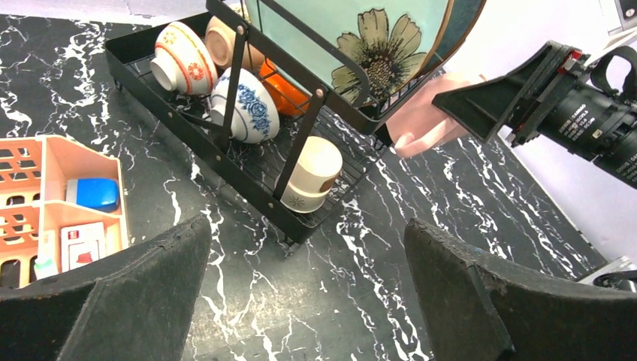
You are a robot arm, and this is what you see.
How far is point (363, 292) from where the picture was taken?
Around 44.6 centimeters

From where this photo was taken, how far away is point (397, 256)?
Around 49.7 centimeters

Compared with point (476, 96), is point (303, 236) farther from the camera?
Yes

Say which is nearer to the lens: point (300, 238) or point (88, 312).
Point (88, 312)

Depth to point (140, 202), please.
Around 41.8 centimeters

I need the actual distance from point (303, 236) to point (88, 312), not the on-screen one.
Around 35.3 centimeters

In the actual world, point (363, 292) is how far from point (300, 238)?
Around 11.8 centimeters

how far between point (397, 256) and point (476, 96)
Around 26.5 centimeters

